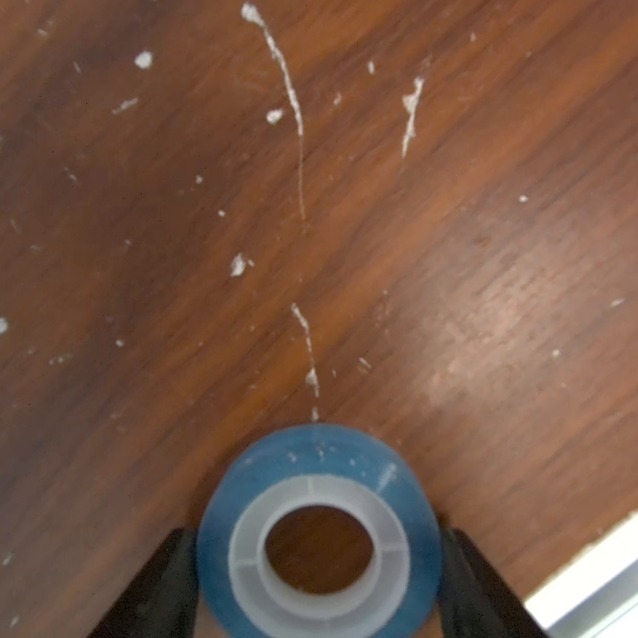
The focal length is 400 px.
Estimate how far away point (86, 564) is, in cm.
9.5
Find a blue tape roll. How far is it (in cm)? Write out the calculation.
Pixel: (322, 456)
Opposite edges: (199, 530), (438, 530)
Size in pixels = 438 - 199 = 239 px
Physical size: about 5.1 cm
Distance = focal length * physical size / size in pixels = 400 * 5.1 / 239 = 8.5 cm
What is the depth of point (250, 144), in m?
0.09
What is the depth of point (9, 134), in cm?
8.4
